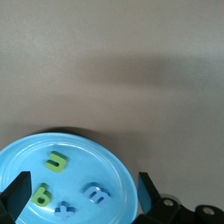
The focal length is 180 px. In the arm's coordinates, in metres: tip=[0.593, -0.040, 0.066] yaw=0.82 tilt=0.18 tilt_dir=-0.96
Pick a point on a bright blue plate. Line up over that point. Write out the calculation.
Bright blue plate: pixel (85, 151)
Going straight down, the gripper lands at: (89, 149)
Gap right in the picture ≈ -0.006 m
Gap up in the picture ≈ -0.004 m
Picture right, in the arm's axes = (cos(yaw), sin(yaw)) = (cos(0.82), sin(0.82)) = (0.682, 0.731)
Picture up, in the arm's axes = (-sin(yaw), cos(yaw)) = (-0.731, 0.682)
Move = gap right × picture right + gap up × picture up = -0.006 × (0.682, 0.731) + (-0.004) × (-0.731, 0.682) = (-0.001, -0.007) m
New position = tip + move = (0.593, -0.040) + (-0.001, -0.007) = (0.592, -0.047) m
Length of the move = √((-0.001)² + (-0.007)²) = 0.007 m
Lined up already (within 0.02 m)? 0.007 < 0.02, so yes
